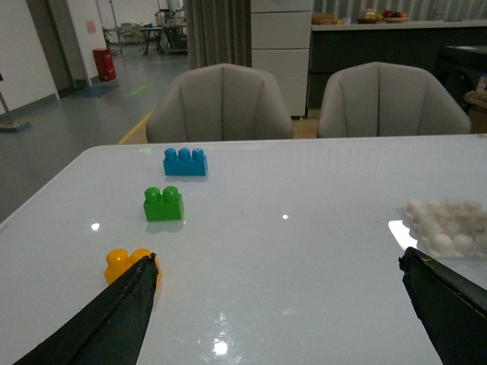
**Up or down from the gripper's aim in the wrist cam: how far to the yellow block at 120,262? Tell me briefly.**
207 millimeters down in the tool frame.

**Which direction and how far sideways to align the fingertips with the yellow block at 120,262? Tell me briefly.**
That's 164 millimeters to the left.

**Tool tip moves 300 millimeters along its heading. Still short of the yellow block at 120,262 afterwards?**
no

